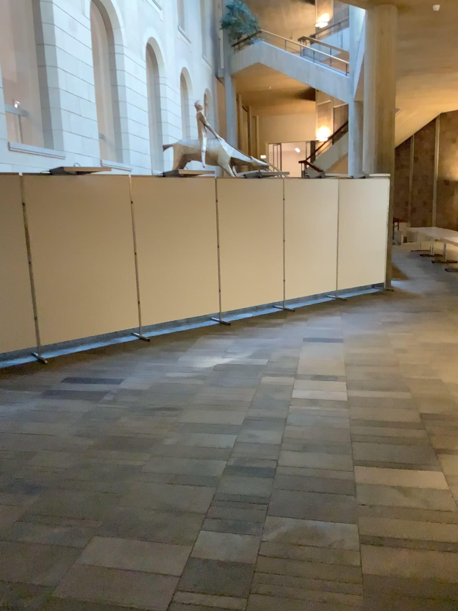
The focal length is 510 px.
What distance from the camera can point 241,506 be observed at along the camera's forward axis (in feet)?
8.76

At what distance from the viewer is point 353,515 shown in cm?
256

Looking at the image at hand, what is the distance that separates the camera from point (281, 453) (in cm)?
321

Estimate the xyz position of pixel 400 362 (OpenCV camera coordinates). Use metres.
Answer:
(1.68, 0.62, 4.93)

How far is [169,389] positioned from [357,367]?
180 centimetres

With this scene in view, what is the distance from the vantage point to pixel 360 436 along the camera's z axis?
3.40 meters

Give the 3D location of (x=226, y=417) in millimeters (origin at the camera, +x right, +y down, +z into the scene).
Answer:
(-10, 891, 3797)

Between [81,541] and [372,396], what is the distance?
2548 mm

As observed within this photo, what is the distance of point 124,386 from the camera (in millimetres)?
4488

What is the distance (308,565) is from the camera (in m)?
2.20

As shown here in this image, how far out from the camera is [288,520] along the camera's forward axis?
2.53 meters

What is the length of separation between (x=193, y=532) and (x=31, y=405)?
218cm

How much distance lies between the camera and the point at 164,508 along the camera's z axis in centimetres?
266

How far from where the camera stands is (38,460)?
10.5 feet

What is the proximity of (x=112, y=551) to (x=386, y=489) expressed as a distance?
147cm

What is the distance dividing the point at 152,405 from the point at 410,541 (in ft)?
7.40

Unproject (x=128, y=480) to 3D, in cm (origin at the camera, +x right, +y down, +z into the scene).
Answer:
(-58, 105, 295)
